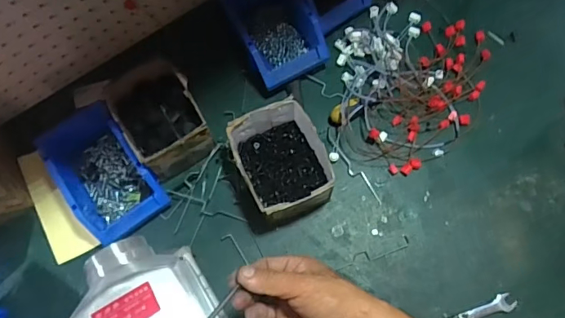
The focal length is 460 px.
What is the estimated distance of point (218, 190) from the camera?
2.310 ft

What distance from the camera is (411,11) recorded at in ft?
2.572

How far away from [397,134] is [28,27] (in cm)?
56.1

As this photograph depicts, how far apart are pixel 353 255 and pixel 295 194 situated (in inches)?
4.86

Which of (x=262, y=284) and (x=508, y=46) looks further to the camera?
(x=508, y=46)

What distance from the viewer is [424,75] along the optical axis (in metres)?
0.738

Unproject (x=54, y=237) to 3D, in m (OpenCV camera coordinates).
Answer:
(-0.344, 0.119, 0.687)

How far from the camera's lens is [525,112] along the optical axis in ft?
2.366

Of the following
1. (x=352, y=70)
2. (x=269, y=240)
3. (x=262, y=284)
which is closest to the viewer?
(x=262, y=284)

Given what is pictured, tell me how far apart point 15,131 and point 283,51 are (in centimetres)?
45.6

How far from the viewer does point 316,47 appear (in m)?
0.719

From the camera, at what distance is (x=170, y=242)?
677mm

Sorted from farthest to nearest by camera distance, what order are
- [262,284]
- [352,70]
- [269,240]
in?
[352,70], [269,240], [262,284]

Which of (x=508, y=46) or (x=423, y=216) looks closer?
(x=423, y=216)

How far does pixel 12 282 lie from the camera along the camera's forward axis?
67.6 cm

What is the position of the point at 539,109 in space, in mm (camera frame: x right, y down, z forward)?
(405, -78, 721)

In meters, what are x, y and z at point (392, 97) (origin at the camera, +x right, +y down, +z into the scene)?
(0.171, -0.096, 0.712)

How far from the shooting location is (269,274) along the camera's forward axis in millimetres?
426

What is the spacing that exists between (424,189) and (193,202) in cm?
35.4

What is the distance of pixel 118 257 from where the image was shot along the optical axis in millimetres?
524

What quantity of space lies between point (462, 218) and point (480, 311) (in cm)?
13.1

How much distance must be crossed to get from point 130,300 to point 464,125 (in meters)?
0.544
